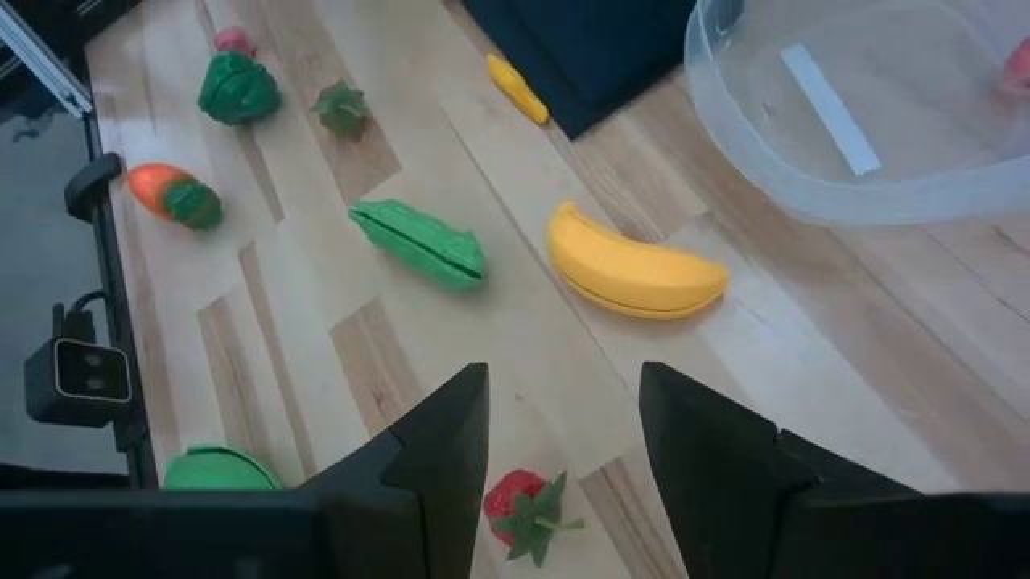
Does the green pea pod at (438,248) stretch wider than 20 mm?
Yes.
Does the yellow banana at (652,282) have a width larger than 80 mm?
No.
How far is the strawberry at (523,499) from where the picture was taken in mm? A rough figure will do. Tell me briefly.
I'd say 229 mm.
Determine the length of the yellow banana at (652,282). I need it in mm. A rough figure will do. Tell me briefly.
Roughly 83 mm at its longest.
